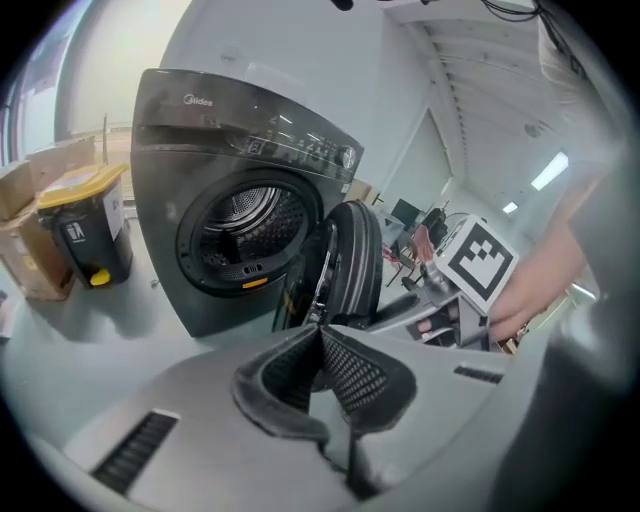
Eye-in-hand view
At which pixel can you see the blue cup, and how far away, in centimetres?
The camera can't see the blue cup from here.
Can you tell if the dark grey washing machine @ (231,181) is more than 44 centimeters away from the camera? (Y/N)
N.
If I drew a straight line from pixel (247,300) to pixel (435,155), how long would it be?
About 411.6 centimeters, straight-line.
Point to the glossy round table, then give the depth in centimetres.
There isn't a glossy round table in this view.
